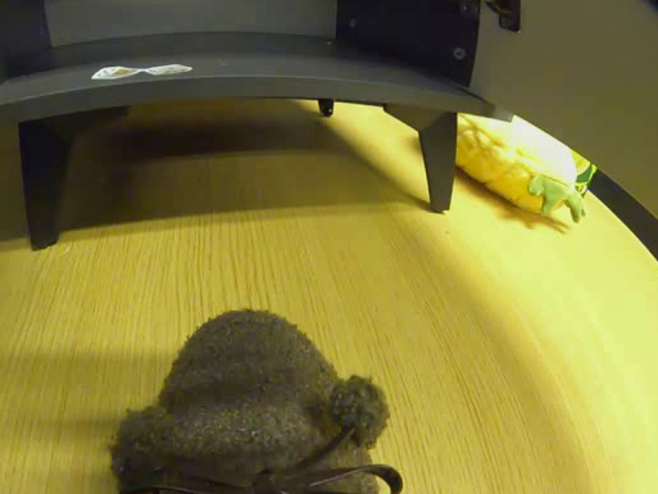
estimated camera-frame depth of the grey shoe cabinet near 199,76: 8.3 inches
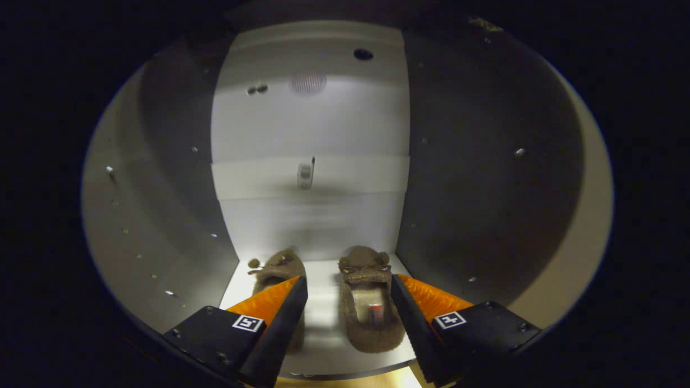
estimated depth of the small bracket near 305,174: 11.6 inches
